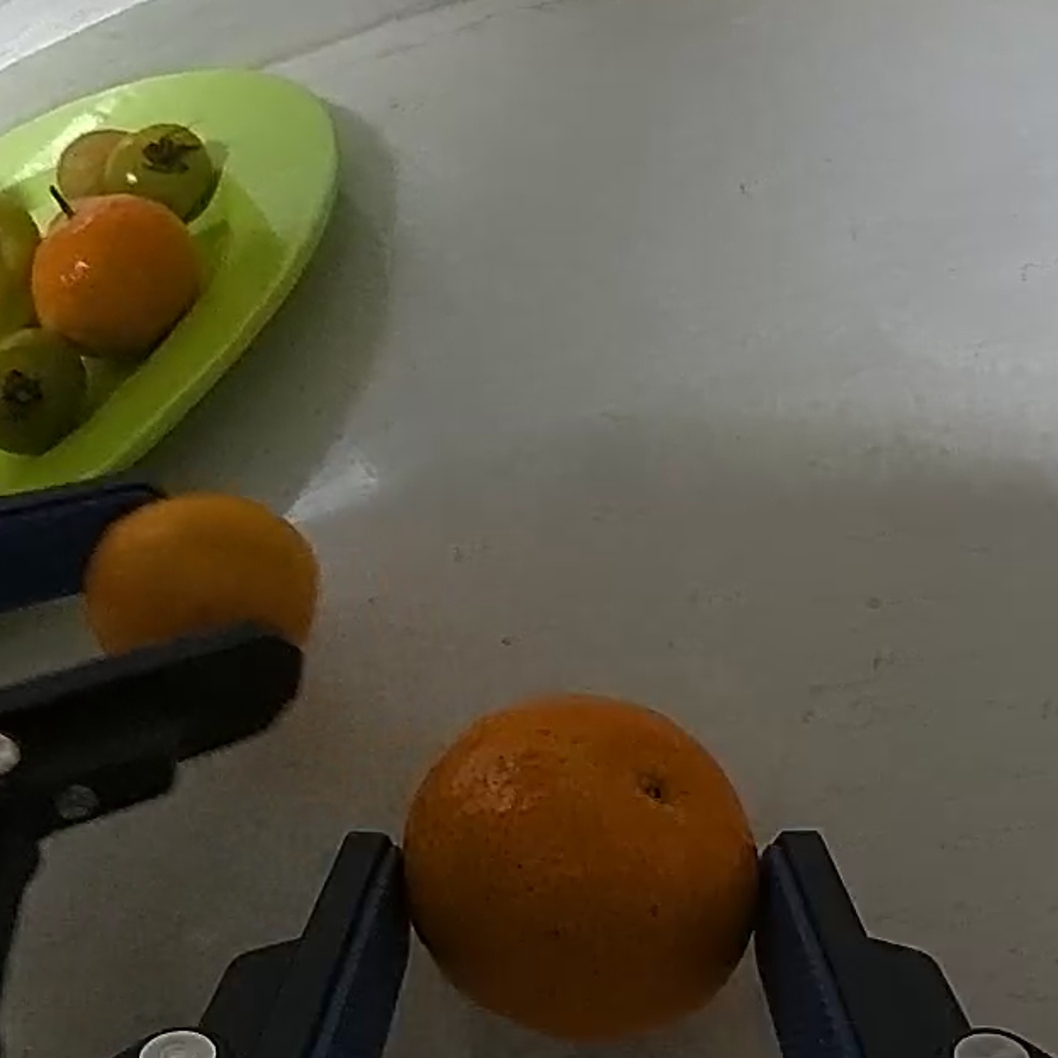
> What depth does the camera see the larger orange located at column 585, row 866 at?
~103 mm
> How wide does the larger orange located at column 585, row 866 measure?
~39 mm
